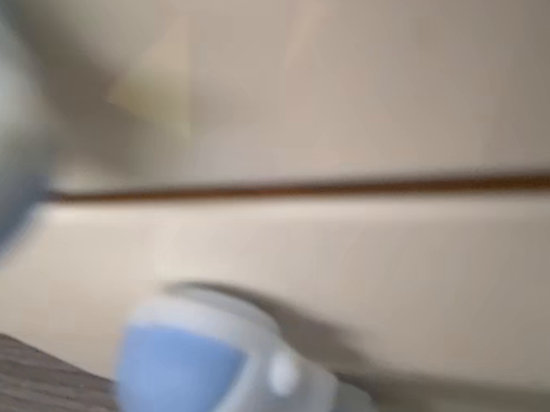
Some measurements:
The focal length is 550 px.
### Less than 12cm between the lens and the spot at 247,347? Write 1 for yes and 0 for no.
1

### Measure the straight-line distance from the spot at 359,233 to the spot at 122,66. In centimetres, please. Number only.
3.0

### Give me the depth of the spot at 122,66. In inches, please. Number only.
2.0

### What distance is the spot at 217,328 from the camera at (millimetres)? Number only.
73

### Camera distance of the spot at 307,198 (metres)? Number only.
0.060

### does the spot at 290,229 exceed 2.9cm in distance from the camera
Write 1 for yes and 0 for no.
1

